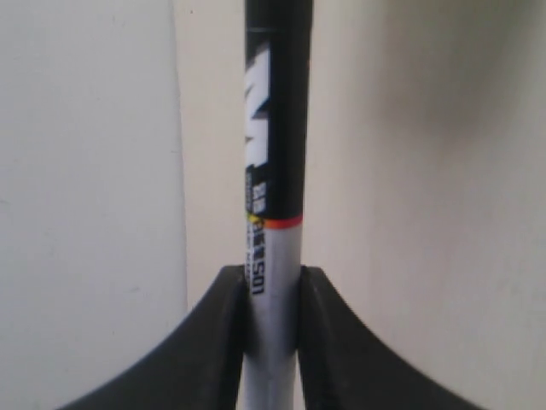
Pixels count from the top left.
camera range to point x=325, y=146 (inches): 8.0
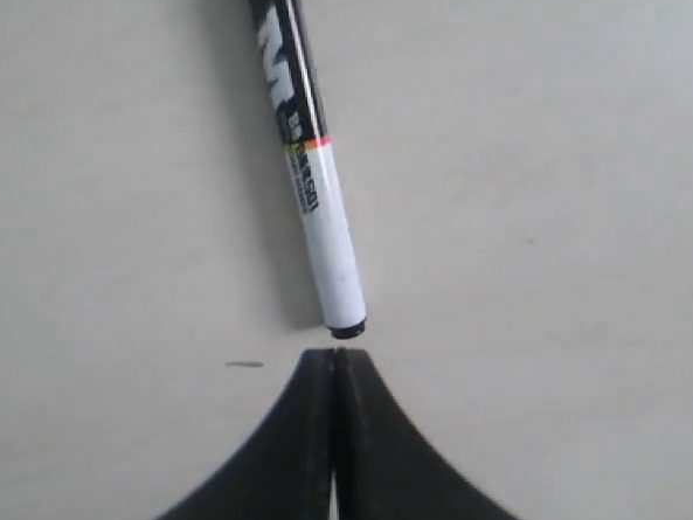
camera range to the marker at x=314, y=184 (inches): 7.0
